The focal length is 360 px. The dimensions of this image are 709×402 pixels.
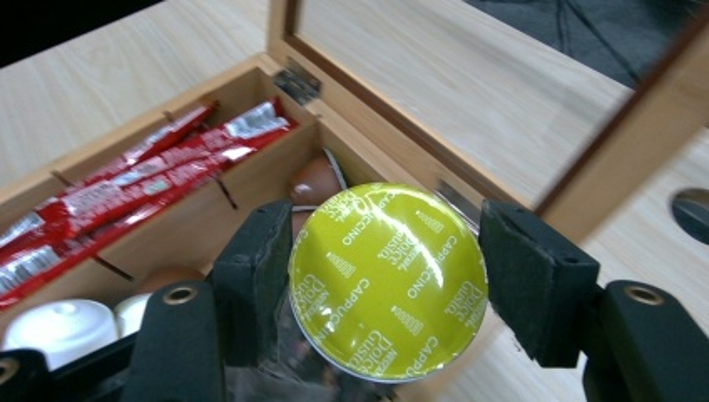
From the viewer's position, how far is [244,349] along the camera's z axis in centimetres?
6.7

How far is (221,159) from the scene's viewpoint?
21.2cm

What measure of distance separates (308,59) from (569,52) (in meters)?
1.42

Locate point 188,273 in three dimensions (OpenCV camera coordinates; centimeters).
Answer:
(-9.8, 4.3, 21.4)

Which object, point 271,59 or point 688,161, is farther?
point 688,161

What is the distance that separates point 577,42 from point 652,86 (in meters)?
1.52

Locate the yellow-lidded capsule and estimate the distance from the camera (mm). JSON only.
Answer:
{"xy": [387, 278], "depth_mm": 79}

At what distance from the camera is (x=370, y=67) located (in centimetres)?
35.6

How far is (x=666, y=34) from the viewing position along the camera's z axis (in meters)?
1.33

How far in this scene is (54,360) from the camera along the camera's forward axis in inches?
6.02

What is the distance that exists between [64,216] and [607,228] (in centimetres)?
33.5

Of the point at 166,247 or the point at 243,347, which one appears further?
the point at 166,247

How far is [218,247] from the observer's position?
0.764 feet

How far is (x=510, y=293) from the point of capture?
0.267 ft

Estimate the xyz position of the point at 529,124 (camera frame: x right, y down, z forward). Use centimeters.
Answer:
(15.0, -6.5, 30.9)

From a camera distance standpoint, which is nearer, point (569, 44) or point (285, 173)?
point (285, 173)

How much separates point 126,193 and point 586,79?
382mm

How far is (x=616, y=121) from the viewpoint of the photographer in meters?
0.12
